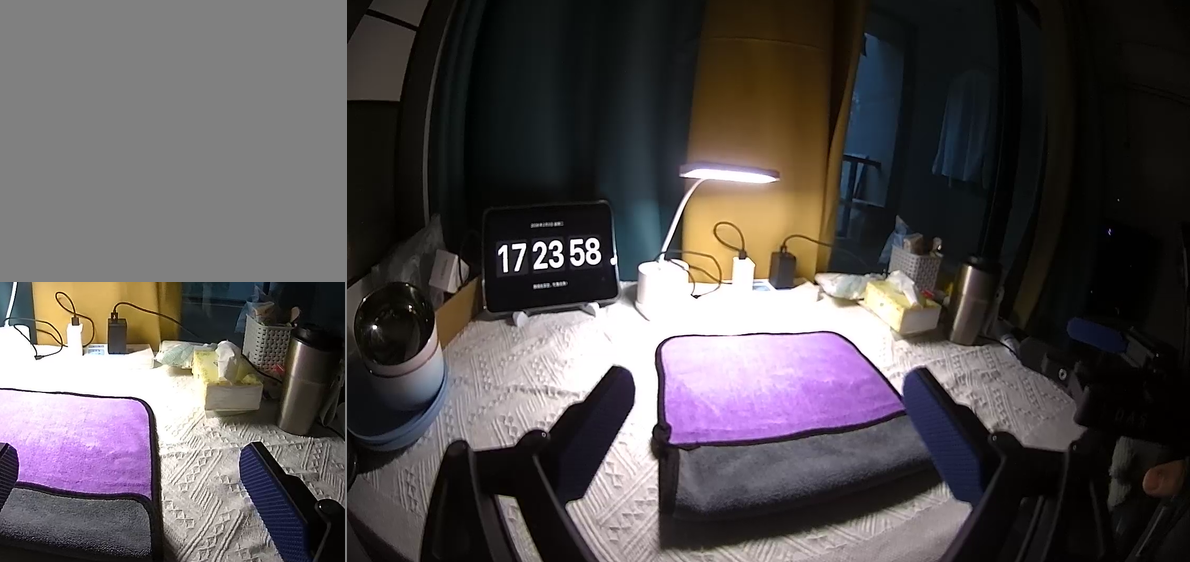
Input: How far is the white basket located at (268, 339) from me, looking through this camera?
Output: 22.5 in
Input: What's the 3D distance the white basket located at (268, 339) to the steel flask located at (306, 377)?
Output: 7.7 in
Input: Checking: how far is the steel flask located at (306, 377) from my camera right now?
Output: 16.0 in
